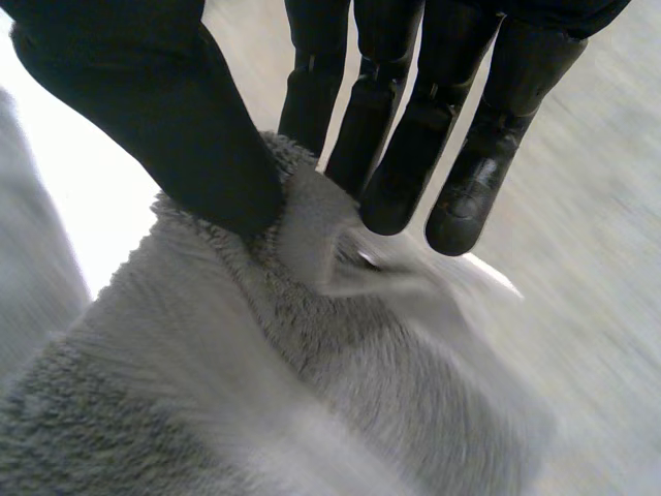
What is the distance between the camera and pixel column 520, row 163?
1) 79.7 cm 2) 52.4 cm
2
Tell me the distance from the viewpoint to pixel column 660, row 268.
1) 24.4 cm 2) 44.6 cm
2
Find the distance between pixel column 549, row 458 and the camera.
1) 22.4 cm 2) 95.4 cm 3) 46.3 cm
3
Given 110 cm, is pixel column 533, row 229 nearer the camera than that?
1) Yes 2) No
1
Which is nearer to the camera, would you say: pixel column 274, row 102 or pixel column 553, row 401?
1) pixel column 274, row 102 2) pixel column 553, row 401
2
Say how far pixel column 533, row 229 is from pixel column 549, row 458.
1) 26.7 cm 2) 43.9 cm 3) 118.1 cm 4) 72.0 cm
1
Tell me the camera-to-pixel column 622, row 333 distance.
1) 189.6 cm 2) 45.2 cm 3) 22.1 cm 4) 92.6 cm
2
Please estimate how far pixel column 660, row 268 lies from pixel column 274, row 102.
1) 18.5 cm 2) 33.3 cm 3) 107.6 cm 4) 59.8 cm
4
